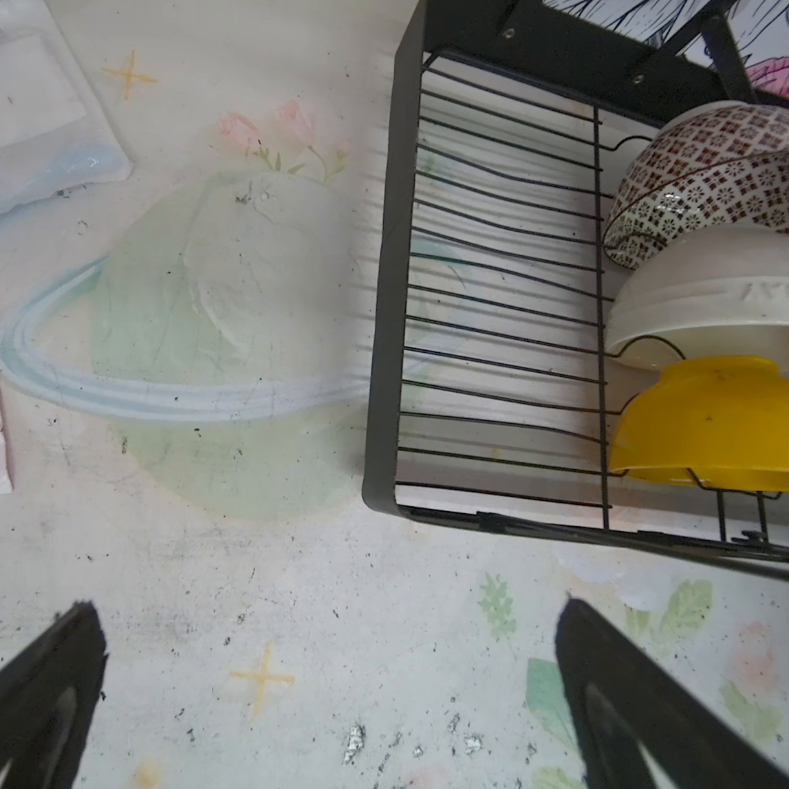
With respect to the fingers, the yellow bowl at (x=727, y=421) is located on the right.
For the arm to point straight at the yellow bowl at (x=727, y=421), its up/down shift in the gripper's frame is 1.3 inches down.
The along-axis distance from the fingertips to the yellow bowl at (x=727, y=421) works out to 4.9 inches.
